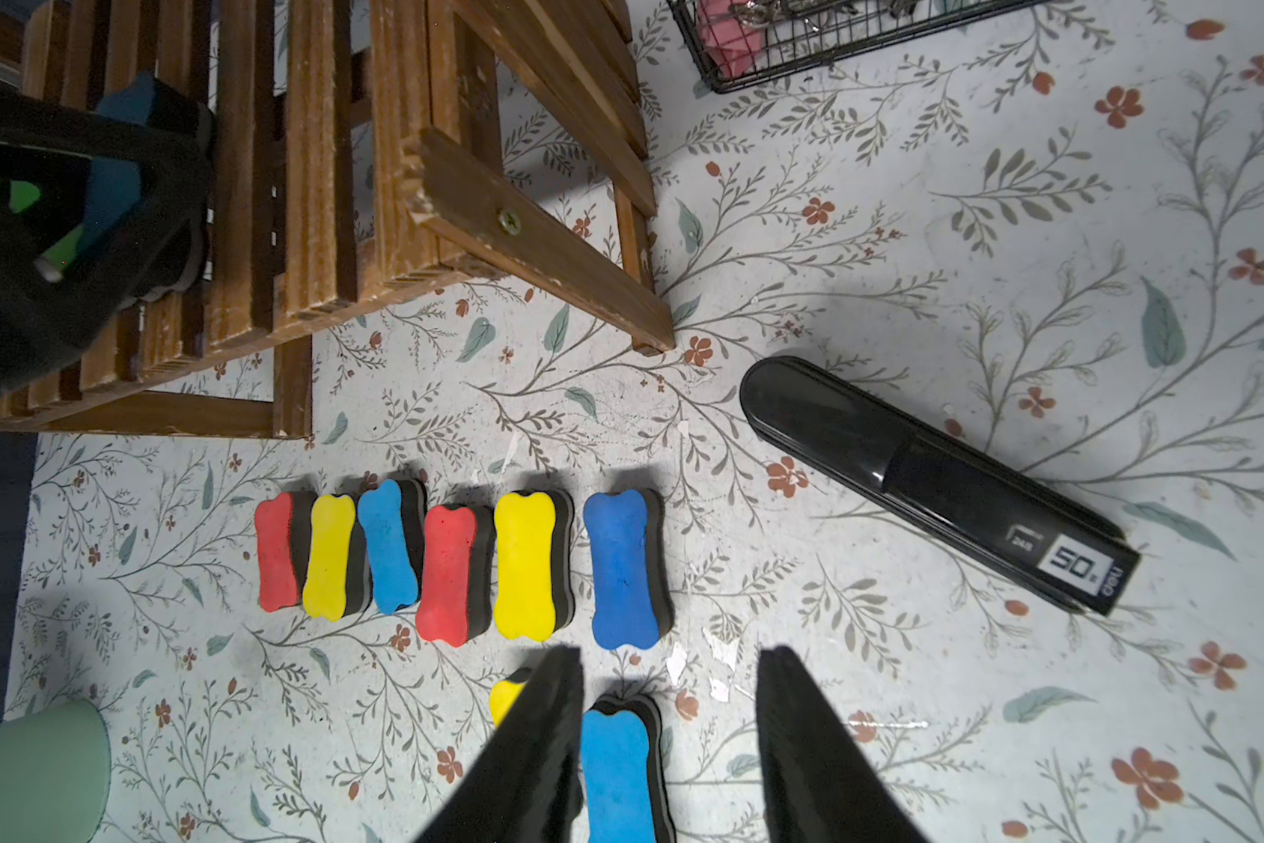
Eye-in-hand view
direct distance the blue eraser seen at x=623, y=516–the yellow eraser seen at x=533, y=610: 0.070 m
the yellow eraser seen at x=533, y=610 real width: 0.039 m
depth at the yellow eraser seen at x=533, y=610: 0.265 m
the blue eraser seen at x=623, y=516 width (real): 0.036 m
